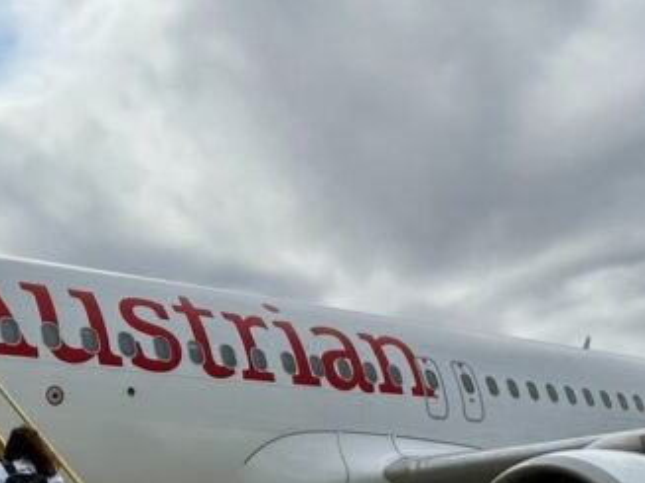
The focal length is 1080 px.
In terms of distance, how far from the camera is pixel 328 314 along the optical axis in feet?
37.2

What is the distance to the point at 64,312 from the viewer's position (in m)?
8.52

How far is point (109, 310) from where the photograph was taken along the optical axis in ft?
29.2

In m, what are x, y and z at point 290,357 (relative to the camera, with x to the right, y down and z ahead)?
(-0.33, 1.12, 10.21)

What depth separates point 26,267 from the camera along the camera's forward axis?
28.5ft

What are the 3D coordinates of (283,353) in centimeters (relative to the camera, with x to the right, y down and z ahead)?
(-40, 108, 1017)

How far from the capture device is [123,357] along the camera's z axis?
868 centimetres

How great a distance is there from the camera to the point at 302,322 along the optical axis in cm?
1079

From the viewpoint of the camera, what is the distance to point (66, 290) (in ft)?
28.7

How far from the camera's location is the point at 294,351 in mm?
10305

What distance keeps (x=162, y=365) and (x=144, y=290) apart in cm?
90

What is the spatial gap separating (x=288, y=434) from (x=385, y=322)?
2.50 metres

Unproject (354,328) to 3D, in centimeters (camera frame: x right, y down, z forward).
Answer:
(29, 93, 1136)

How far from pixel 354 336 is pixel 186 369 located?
256cm

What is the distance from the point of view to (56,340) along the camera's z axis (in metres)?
8.29
